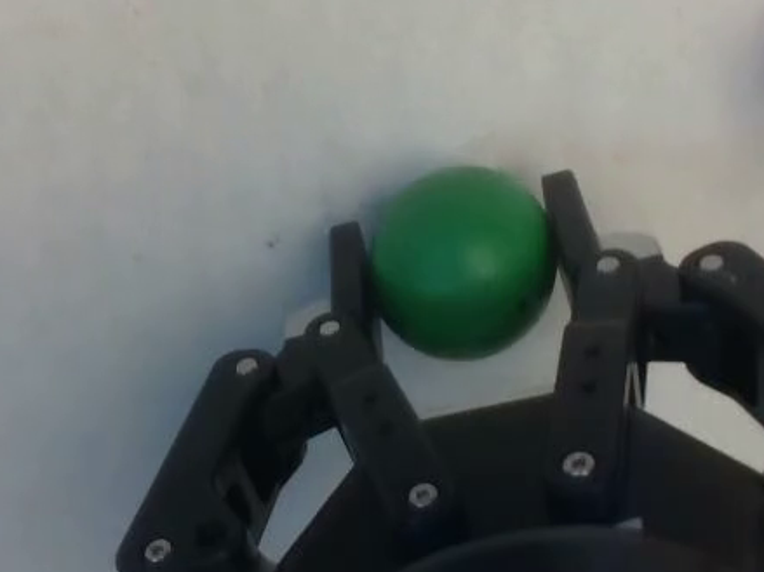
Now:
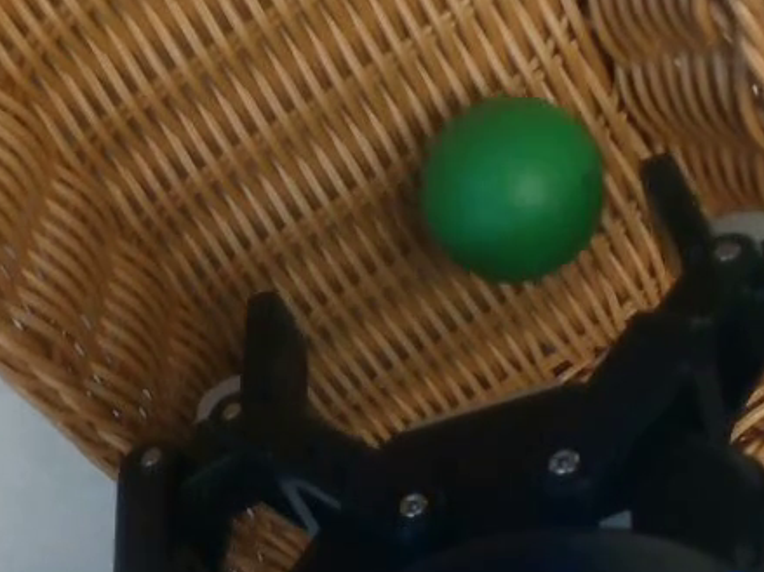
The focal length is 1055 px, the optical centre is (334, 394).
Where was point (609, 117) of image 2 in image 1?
out of view
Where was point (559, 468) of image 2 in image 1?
moved
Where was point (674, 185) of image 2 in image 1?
moved
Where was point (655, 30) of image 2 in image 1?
out of view
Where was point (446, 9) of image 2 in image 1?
out of view
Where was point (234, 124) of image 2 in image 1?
out of view
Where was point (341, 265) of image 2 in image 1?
out of view
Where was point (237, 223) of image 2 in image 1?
out of view
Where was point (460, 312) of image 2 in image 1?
out of view
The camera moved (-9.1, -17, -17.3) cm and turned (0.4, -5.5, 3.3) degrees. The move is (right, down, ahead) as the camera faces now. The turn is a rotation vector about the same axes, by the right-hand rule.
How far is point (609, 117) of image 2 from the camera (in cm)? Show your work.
Same point in image 1: out of view, so can't triangulate
Depth ≈ 27.6 cm
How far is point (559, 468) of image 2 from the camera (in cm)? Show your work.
Same point in image 1: it moved, so can't triangulate
Depth ≈ 13.8 cm
